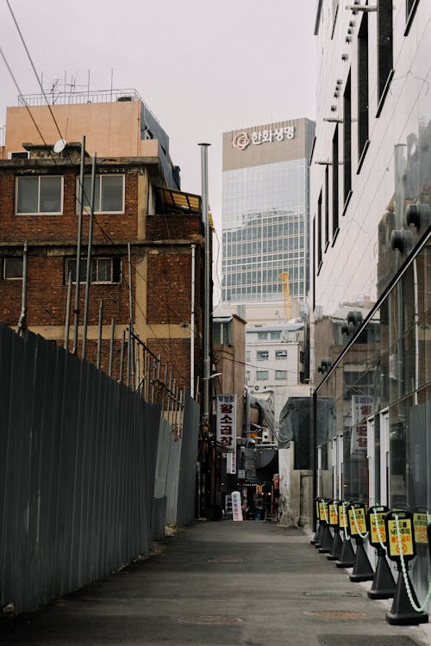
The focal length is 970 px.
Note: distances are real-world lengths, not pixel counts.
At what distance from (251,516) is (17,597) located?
6020 cm

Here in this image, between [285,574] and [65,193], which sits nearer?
[285,574]

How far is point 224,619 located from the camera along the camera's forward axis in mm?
9695

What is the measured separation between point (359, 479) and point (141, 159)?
26.4 metres

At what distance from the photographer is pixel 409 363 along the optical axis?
476 inches

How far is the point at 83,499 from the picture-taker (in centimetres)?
1212

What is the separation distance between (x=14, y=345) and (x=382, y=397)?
751cm

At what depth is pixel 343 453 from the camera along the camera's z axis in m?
21.2

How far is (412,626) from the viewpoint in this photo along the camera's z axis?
935cm

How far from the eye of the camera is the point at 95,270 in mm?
41812

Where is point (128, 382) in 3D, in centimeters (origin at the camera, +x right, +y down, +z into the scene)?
(-154, 107, 1723)

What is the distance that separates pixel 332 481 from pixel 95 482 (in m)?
12.1

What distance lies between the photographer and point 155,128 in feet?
200

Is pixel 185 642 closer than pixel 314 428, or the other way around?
pixel 185 642

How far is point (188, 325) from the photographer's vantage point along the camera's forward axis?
41375mm

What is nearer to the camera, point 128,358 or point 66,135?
point 128,358

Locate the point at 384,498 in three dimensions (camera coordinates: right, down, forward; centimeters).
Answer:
(254, 265, 1462)

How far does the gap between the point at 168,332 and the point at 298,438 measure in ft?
31.8

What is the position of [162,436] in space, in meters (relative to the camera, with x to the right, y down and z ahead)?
(-1.23, 2.63, 22.48)

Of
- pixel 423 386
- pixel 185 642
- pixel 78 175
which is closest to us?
pixel 185 642

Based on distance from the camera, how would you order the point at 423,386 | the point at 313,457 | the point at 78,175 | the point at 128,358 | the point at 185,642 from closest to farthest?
the point at 185,642 < the point at 423,386 < the point at 128,358 < the point at 313,457 < the point at 78,175

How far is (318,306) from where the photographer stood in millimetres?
32312

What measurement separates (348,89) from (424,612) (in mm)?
15499
